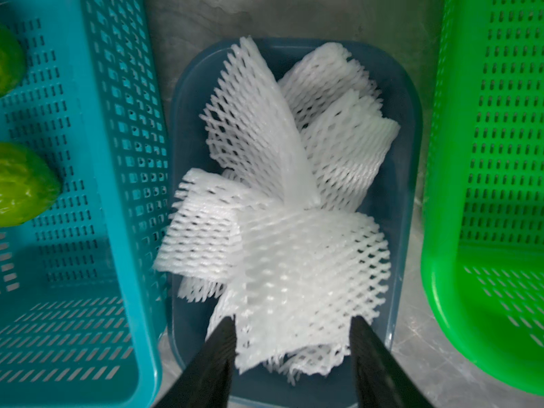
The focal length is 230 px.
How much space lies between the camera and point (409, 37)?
17.5cm

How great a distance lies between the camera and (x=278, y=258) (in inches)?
5.87

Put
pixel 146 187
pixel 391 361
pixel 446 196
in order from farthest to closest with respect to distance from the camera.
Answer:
1. pixel 146 187
2. pixel 446 196
3. pixel 391 361

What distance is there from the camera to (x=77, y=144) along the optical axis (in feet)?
0.831

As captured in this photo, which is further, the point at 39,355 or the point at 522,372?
the point at 39,355

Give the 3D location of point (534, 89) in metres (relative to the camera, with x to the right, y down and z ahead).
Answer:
(0.210, -0.085, 0.166)

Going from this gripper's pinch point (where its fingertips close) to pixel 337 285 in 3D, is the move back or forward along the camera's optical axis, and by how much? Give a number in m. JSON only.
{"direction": "forward", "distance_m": 0.053}

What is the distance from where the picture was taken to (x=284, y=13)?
195mm

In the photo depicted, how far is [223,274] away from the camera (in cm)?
17.0

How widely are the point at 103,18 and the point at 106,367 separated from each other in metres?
0.213

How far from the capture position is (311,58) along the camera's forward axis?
134mm

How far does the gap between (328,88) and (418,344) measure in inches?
9.36

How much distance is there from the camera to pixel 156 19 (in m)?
0.217

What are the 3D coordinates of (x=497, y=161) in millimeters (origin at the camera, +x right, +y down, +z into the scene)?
(194, -34, 182)

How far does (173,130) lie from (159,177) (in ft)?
0.129

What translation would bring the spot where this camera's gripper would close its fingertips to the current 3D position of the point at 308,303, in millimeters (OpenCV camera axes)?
(18, 12, 54)

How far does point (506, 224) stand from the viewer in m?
0.184

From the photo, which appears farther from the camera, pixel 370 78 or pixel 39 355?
pixel 39 355

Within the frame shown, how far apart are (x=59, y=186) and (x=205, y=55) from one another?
0.210 m

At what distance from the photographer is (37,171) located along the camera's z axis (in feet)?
0.743

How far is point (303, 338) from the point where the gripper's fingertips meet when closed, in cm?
6.7

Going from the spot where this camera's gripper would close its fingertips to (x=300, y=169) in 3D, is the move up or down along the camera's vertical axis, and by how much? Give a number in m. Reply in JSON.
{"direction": "up", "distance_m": 0.069}

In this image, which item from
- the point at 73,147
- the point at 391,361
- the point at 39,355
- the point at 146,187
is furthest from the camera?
the point at 73,147

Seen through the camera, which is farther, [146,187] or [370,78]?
[146,187]

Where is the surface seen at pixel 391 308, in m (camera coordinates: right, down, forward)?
(0.082, 0.066, 0.151)

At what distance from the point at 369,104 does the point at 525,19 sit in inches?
6.40

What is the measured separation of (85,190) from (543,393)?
0.384 metres
